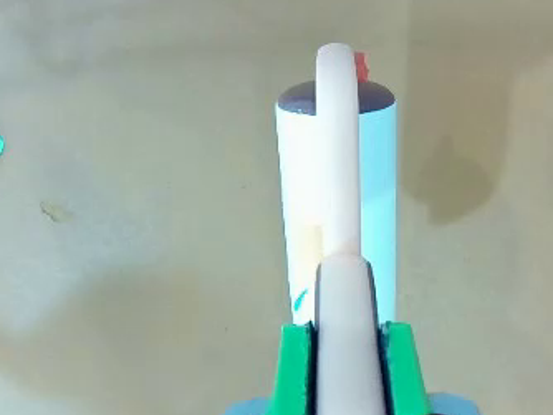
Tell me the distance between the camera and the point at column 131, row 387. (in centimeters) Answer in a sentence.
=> The point at column 131, row 387 appears at a camera distance of 47.0cm.
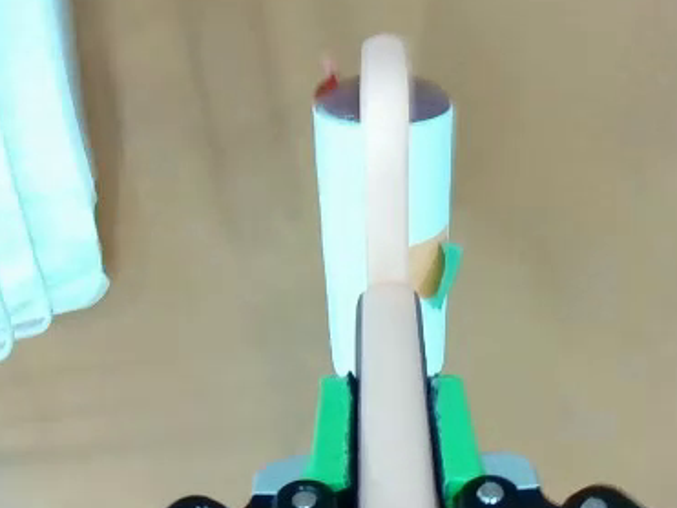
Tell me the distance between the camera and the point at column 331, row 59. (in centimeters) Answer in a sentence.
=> The point at column 331, row 59 appears at a camera distance of 33.2cm.
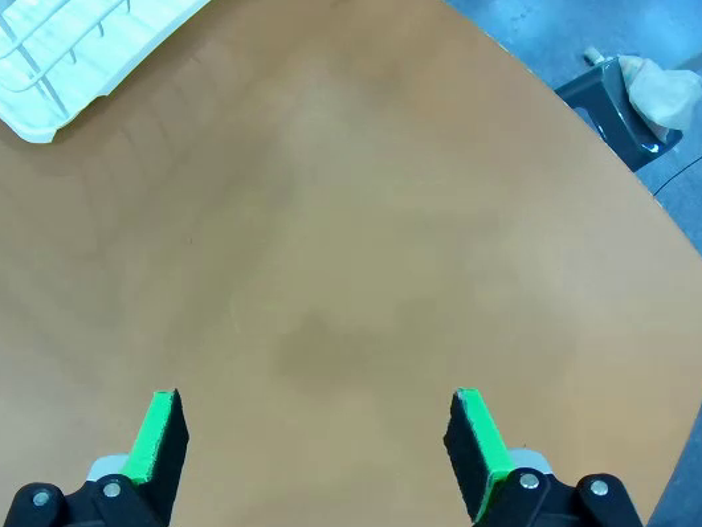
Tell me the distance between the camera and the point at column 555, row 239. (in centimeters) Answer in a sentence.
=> The point at column 555, row 239 appears at a camera distance of 35.6cm.
